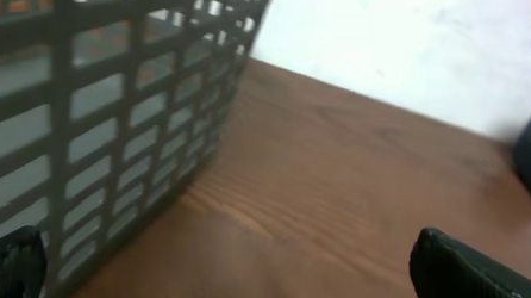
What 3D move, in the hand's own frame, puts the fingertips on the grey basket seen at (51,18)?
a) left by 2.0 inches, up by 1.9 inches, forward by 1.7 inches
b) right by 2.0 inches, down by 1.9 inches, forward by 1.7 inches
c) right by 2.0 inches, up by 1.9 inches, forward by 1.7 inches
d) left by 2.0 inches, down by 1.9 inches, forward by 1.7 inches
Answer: a
